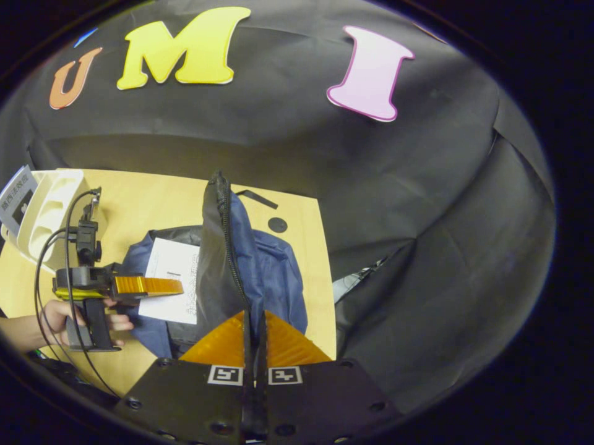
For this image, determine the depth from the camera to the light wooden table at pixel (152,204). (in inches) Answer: approx. 18.9 inches
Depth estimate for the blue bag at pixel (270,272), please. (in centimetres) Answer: approx. 41.0 centimetres
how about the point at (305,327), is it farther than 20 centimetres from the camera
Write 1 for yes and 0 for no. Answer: 1
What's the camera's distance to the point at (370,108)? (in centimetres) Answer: approx. 37.1 centimetres
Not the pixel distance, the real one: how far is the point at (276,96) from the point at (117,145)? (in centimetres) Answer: approx. 52.4 centimetres
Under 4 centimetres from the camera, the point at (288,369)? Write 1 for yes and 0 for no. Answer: 0
